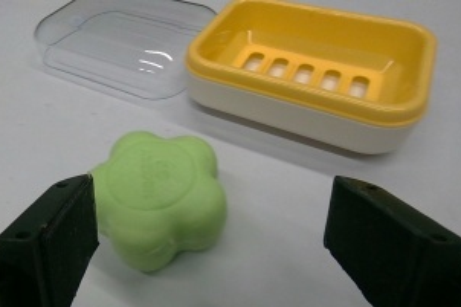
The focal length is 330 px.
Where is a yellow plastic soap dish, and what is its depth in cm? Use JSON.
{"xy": [315, 71], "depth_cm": 21.8}
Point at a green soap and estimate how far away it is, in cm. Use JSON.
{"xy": [159, 191], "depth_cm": 13.5}
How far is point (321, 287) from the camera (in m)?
0.142
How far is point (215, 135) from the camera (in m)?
0.201
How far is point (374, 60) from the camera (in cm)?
21.2
